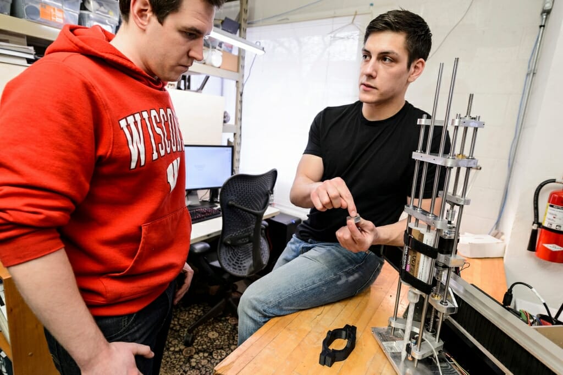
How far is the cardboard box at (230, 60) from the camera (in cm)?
284.6
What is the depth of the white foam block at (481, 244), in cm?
182.6
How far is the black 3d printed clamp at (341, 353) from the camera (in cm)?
84.2
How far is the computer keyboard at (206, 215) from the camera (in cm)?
224.8
